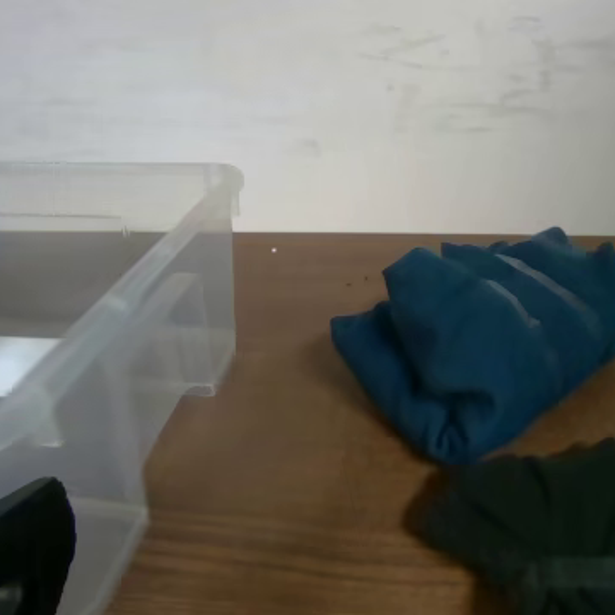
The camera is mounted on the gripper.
Which half of the picture (right or left) would you mask so that the blue garment at (504,316) stays visible?
left
Compared with the spot now at the image centre, does the black garment at (528,511) slip out of the picture earlier or later when the camera turns left?
earlier
